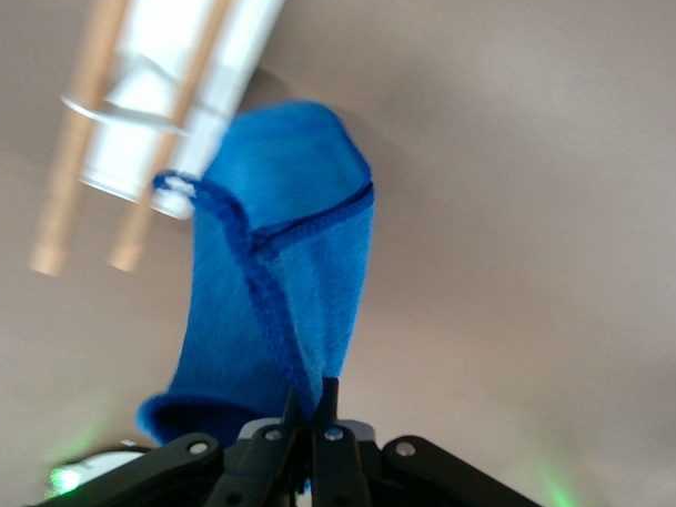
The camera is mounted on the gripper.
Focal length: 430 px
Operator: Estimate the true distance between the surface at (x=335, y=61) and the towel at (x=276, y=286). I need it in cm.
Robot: Roughly 27.7 cm.
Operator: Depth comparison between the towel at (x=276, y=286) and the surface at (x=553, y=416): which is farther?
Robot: The surface at (x=553, y=416).
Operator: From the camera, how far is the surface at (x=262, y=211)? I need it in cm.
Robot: Roughly 15.8 cm.
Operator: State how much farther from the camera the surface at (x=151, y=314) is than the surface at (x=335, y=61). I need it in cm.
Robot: Roughly 11.5 cm.
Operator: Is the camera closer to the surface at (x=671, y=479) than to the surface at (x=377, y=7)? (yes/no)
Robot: No.
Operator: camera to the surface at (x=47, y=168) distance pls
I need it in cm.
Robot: Roughly 37.0 cm.
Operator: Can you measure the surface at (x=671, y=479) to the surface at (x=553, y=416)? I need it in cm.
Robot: Roughly 47.1 cm.
